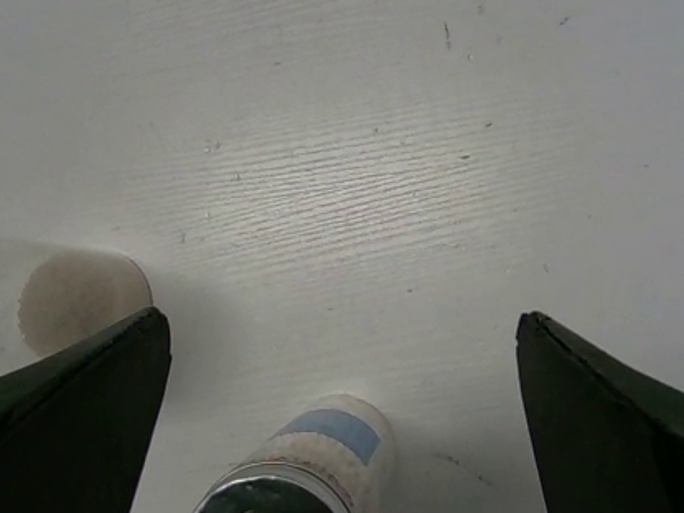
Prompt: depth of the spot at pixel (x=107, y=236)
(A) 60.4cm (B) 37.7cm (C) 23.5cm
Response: (B)

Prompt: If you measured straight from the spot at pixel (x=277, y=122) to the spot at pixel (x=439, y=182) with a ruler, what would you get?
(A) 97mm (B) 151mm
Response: (A)

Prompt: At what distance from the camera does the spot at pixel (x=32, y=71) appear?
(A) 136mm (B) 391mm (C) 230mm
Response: (B)

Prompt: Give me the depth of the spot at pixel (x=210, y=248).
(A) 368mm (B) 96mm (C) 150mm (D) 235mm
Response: (A)

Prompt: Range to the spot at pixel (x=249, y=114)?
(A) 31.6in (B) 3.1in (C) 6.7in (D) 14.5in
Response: (D)

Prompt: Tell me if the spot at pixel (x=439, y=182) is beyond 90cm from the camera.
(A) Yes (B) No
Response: (B)

